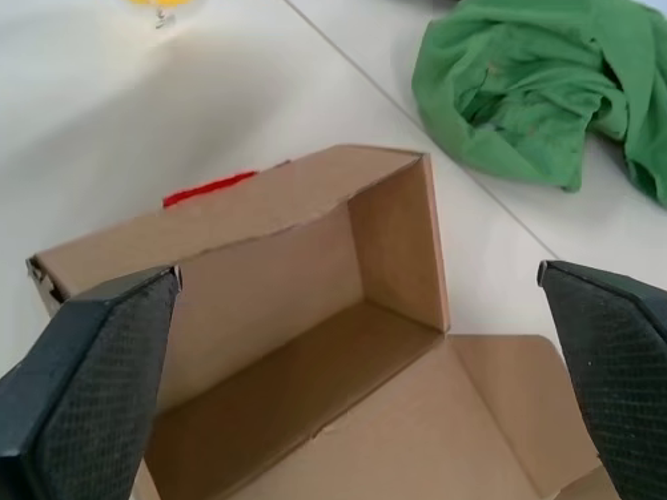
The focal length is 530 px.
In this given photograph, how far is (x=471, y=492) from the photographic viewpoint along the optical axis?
24.0 centimetres

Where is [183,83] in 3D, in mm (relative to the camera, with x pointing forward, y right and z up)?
(384, -111, 124)

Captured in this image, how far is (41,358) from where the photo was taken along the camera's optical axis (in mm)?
66

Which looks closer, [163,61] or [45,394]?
[45,394]

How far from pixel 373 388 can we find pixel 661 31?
0.392m

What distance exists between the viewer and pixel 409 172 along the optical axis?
0.751 feet

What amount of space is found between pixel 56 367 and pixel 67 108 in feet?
1.087

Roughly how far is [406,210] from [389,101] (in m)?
0.215

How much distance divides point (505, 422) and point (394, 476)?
0.066m

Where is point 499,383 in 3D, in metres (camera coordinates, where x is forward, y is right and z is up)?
(0.256, 0.082, -0.066)

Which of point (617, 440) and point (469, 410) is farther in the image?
point (469, 410)

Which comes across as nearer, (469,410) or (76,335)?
(76,335)

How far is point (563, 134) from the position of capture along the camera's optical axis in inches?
15.26

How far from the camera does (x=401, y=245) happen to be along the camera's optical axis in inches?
10.15

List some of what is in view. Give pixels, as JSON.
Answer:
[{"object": "red tape", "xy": [208, 189]}]

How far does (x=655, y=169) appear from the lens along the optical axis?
1.371 feet

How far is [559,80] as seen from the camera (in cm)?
38.9

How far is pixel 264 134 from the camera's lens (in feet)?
1.212
